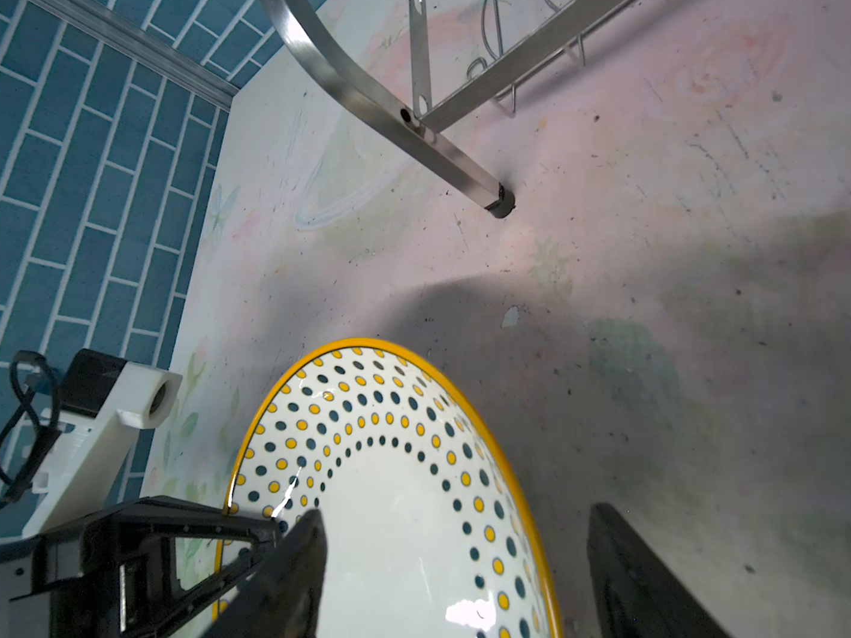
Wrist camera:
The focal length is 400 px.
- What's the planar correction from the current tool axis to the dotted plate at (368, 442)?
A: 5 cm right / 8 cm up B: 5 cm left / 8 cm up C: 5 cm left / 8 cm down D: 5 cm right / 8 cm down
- C: 5 cm left / 8 cm down
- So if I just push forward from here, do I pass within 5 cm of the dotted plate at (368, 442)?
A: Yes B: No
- B: No
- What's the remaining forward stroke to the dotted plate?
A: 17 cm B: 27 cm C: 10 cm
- C: 10 cm
